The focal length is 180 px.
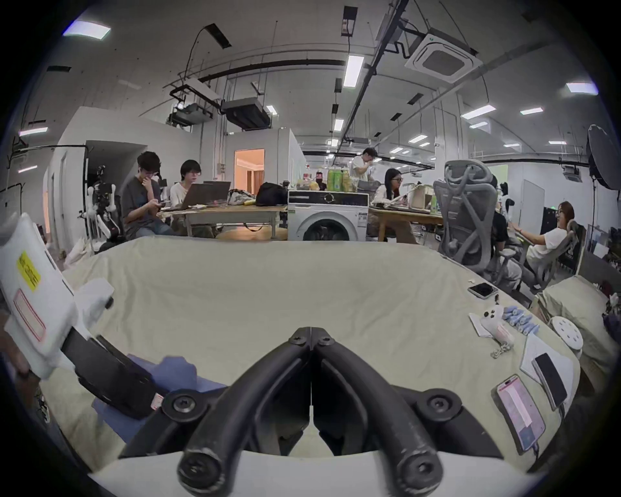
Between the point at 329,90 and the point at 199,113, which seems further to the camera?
the point at 329,90

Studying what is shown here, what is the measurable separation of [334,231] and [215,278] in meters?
0.991

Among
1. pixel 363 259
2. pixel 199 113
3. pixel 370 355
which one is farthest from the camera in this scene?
pixel 199 113

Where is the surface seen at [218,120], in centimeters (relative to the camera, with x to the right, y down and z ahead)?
(-307.7, -430.8, 470.4)

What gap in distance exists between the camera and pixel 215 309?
37.6 centimetres

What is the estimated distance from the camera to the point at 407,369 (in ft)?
0.762

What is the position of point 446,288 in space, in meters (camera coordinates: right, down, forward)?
(0.433, 0.128, 0.475)

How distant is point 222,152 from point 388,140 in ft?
22.915

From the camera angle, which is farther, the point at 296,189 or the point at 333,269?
the point at 296,189

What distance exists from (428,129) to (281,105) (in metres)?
5.897

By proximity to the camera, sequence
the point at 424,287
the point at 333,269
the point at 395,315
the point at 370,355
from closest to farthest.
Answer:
the point at 370,355
the point at 395,315
the point at 424,287
the point at 333,269

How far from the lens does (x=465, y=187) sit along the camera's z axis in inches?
31.23

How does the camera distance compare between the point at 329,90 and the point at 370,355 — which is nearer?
the point at 370,355

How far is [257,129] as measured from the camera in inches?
209.16

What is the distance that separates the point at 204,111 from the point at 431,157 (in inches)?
356.23

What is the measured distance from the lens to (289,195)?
4.172 feet

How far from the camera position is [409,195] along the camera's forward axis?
4.141 feet

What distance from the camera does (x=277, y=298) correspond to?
17.35 inches

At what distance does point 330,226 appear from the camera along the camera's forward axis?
1.344 metres

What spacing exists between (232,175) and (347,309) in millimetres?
6591

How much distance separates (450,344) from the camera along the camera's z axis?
0.265m

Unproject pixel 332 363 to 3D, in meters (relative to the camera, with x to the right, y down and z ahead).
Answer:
(0.010, 0.050, 0.070)

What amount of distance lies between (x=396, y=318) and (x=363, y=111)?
8.843 m
